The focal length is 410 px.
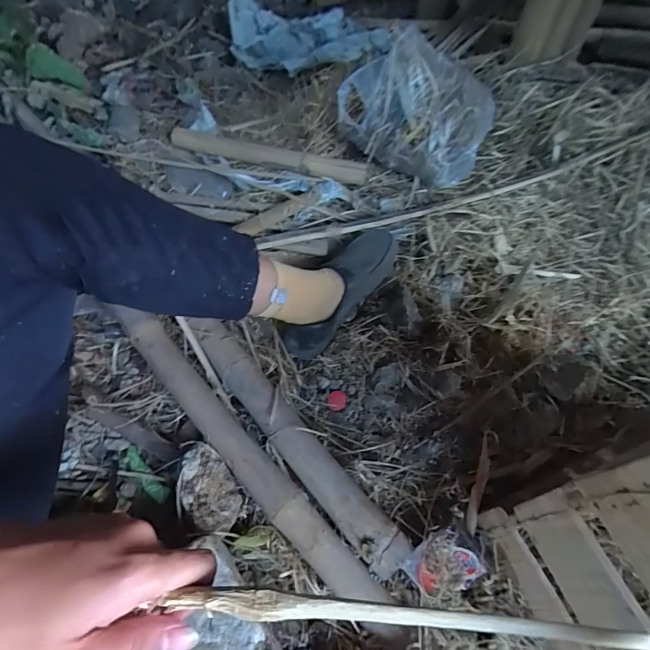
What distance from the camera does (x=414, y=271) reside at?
0.769 m

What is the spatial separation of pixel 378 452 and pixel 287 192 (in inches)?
21.06

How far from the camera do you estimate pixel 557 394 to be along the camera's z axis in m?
0.636

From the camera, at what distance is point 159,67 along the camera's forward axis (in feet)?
3.607

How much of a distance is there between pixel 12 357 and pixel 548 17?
131.4 cm

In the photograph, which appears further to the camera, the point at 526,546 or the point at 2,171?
the point at 526,546

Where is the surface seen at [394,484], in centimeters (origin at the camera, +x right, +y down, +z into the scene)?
(9.8, 22.6, 57.4)

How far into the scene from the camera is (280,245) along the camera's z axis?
28.03 inches

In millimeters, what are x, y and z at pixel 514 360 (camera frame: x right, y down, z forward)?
(311, 59, 665)

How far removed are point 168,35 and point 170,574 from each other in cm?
145.2

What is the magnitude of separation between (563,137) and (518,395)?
0.610 meters

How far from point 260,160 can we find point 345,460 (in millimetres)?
645

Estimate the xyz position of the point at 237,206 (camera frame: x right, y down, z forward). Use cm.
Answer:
(-16.6, -22.7, 77.5)

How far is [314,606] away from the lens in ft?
0.700

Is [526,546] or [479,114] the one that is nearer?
[526,546]

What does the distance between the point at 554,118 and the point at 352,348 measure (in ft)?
2.328

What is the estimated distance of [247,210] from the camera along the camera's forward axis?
77.2 cm

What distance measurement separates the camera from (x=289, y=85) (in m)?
1.056

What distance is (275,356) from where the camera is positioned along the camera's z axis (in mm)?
642

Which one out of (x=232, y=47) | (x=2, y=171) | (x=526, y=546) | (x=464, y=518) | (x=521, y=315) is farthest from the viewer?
(x=232, y=47)

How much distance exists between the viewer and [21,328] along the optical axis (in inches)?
12.39

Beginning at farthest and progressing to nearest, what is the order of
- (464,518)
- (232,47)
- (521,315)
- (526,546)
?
(232,47) → (521,315) → (464,518) → (526,546)

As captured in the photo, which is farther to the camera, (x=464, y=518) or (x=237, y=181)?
(x=237, y=181)
